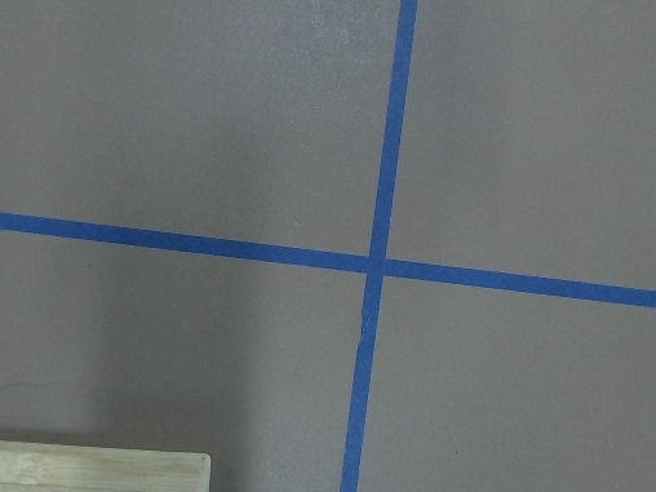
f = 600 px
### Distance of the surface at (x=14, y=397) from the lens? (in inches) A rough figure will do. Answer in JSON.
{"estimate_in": 14}

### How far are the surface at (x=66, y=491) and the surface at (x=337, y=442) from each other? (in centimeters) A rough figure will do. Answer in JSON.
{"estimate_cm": 16}

